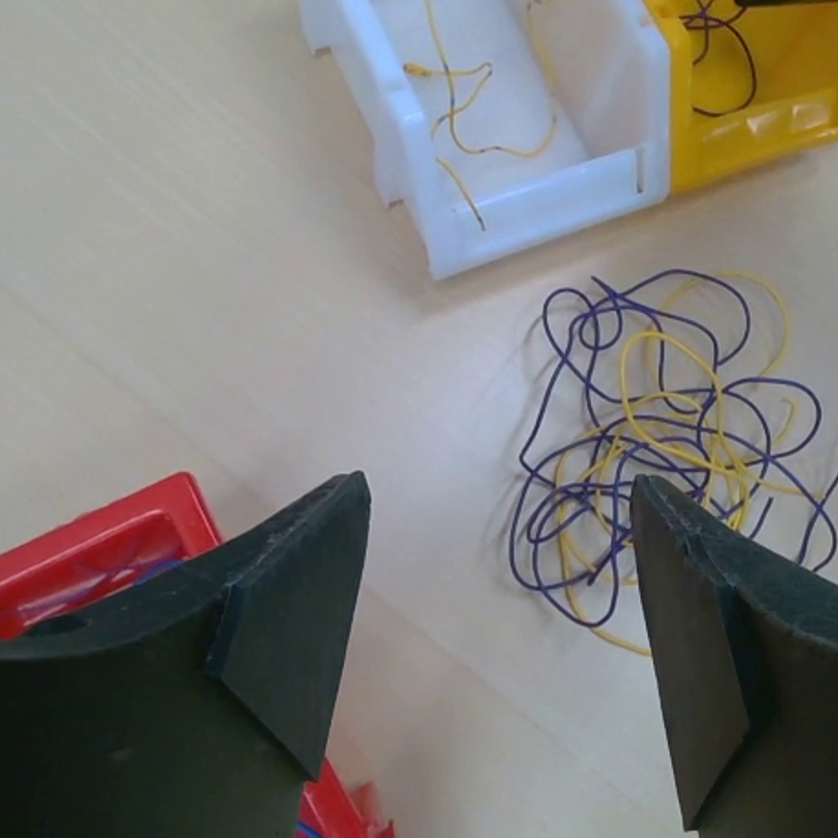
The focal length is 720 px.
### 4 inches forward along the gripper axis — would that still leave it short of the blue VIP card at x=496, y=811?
No blue VIP card visible.

### Does the white bin at x=376, y=97 lie left or right of the jaws?
Left.

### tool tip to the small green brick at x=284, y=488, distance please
Not in the image.

